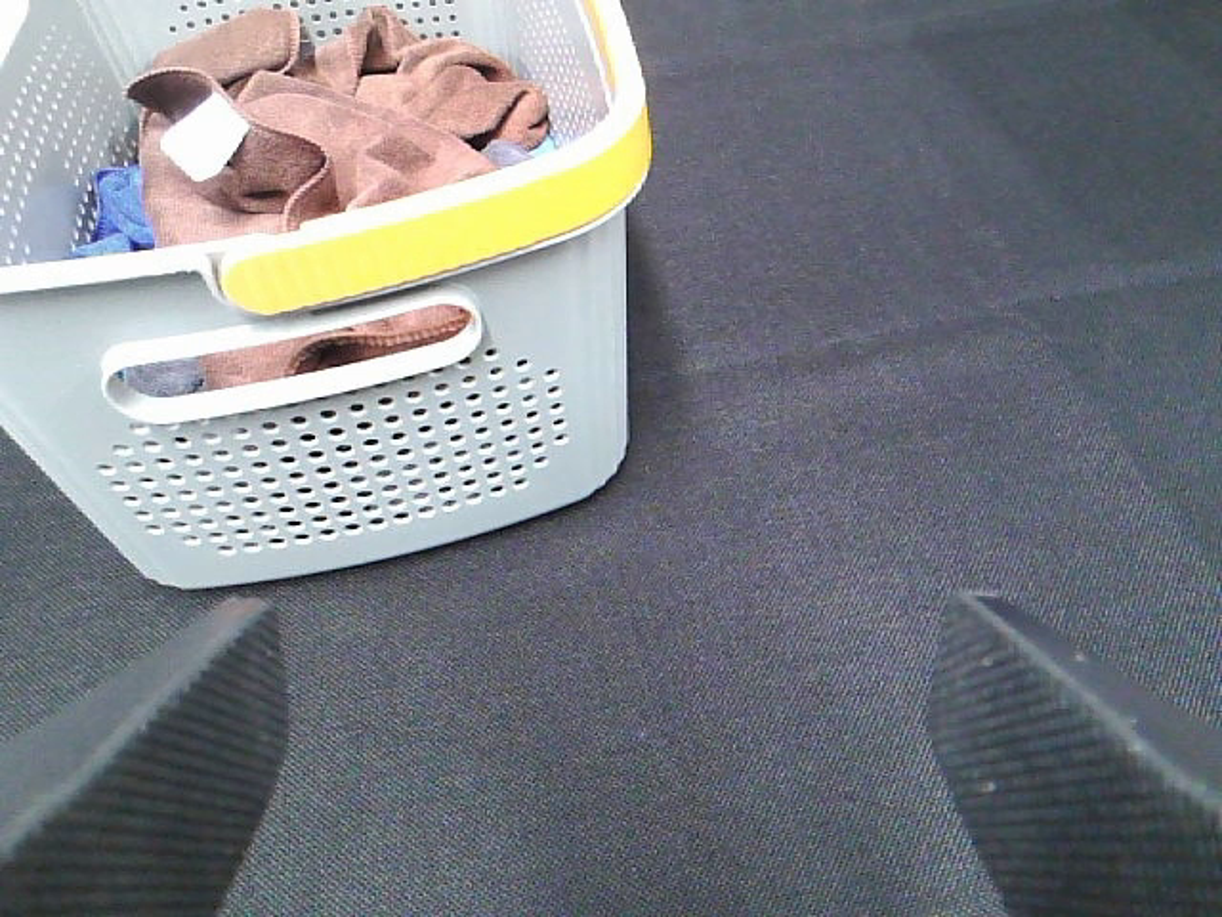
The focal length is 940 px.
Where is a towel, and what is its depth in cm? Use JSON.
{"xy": [384, 115], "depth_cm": 51.1}
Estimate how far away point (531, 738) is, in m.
0.370
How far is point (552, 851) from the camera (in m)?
0.343
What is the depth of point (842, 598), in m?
0.400
